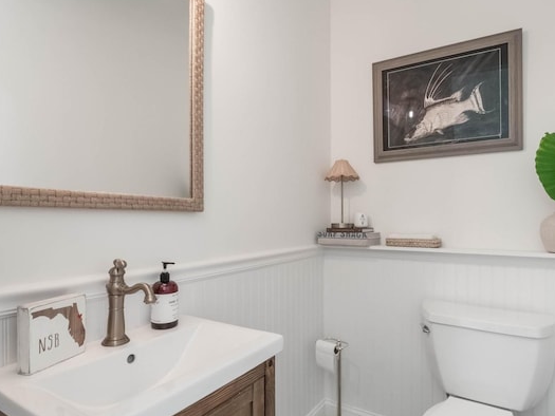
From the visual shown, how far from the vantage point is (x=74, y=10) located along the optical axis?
961mm

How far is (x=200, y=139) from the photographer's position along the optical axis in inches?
49.5

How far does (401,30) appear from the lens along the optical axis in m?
1.86

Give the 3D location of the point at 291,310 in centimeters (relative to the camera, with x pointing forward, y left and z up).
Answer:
(170, -7, -50)

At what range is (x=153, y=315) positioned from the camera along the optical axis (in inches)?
40.8

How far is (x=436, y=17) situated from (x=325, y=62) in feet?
2.02

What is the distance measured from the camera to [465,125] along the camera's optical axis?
1.66m

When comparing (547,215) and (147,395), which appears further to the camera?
(547,215)

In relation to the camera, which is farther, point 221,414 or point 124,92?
point 124,92

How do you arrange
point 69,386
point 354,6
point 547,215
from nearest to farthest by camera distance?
point 69,386 → point 547,215 → point 354,6

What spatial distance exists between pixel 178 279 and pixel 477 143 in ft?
4.77

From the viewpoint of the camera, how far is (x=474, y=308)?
145 cm

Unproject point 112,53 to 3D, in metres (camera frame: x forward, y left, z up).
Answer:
(1.05, 0.47, 0.44)

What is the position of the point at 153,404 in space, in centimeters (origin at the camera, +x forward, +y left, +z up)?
(63, 22, -35)

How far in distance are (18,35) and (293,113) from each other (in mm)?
1141

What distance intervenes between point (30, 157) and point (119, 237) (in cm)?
29

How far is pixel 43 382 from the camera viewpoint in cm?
74

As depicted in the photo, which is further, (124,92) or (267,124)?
(267,124)

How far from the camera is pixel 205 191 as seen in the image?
1.30m

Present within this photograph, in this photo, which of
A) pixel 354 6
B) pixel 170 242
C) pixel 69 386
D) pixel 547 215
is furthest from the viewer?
pixel 354 6

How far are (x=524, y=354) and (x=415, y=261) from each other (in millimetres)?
582

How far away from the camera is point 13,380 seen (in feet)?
2.44

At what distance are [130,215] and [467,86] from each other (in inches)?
63.4
